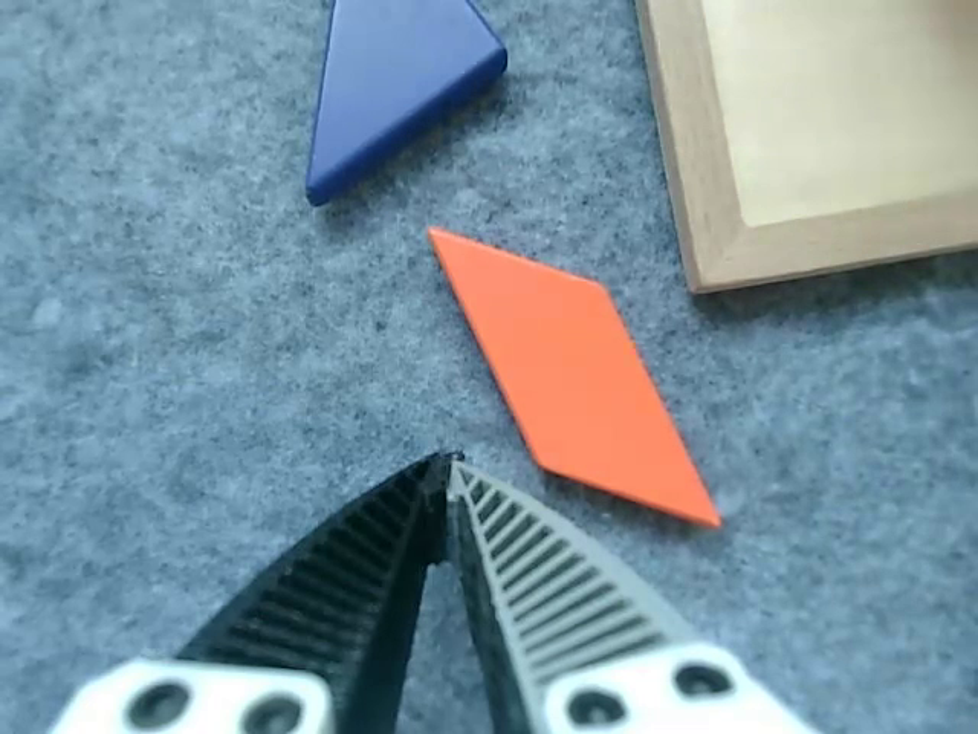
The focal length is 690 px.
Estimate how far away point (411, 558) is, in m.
0.10
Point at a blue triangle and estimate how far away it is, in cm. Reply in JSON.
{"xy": [399, 78], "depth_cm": 12.7}
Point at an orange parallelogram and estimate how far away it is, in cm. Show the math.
Pixel: (581, 375)
Opposite edges: (509, 409), (634, 346)
Apparent span = √((634 - 509)² + (409 - 346)²) = 140 px
Actual span ≈ 2.5 cm
Depth = focal length · actual span / apparent span = 690 · 2.5 / 140 = 12.3 cm
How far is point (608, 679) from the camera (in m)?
0.07
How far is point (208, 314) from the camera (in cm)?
13.5
